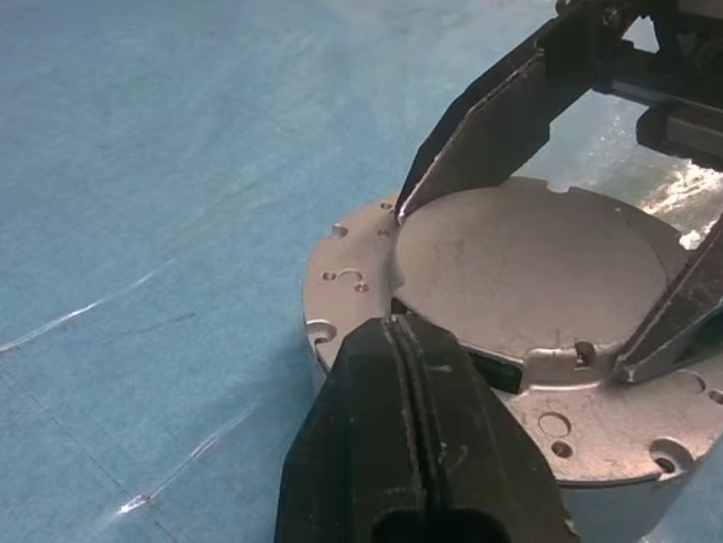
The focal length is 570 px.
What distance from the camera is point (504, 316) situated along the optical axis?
11.0 cm

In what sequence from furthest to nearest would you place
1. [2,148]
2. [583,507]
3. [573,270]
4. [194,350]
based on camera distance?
[2,148]
[194,350]
[573,270]
[583,507]

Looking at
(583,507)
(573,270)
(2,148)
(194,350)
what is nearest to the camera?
(583,507)

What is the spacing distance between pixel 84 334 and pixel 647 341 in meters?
0.137

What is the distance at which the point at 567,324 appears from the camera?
10.8 centimetres

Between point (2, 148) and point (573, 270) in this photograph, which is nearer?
point (573, 270)

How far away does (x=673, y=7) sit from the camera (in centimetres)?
13.8

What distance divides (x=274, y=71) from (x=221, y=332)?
0.565 feet

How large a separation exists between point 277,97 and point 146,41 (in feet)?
0.311

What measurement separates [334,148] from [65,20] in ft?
0.649

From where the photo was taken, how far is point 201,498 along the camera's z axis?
0.401 feet

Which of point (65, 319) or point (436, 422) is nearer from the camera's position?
point (436, 422)

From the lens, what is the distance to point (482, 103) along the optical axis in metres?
0.142

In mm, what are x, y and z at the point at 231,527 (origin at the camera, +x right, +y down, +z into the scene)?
(-28, 55, 118)

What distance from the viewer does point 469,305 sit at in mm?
112

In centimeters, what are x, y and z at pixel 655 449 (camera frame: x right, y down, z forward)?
(4.9, 3.0, 9.6)

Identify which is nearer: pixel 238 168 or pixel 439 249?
pixel 439 249

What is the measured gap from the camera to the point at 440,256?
12.3 centimetres

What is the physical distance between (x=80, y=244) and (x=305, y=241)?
0.240 ft

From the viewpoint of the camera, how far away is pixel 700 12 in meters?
0.134

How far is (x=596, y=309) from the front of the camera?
0.111 meters

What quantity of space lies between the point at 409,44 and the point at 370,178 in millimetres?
138

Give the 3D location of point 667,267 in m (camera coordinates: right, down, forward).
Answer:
(0.063, -0.001, 0.120)
